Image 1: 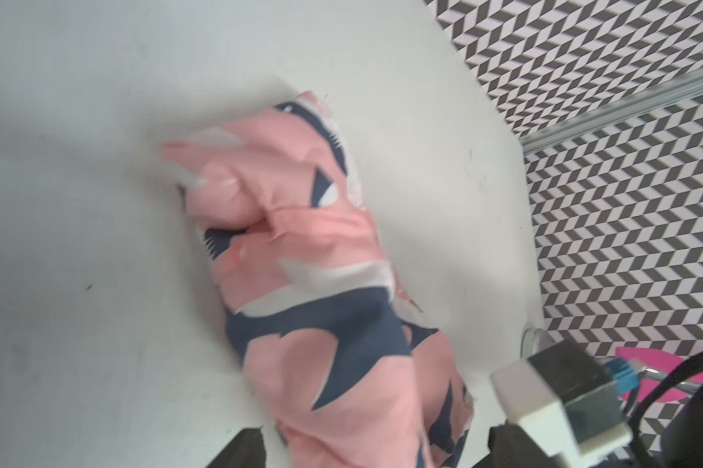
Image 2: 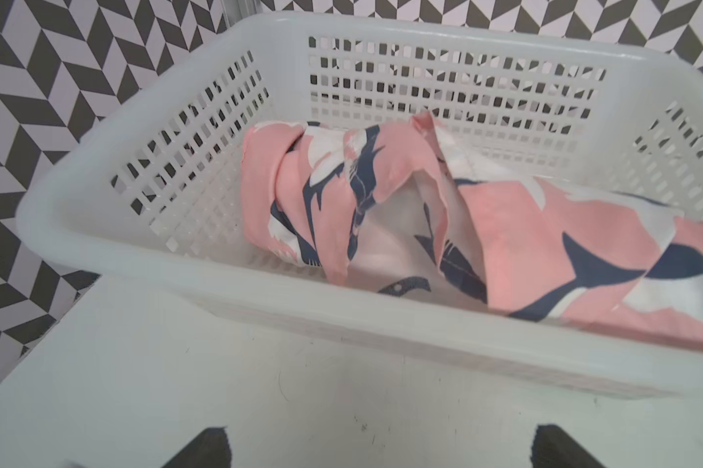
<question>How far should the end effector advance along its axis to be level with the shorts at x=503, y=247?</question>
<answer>0.069 m</answer>
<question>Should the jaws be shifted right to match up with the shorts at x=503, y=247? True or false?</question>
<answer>True</answer>
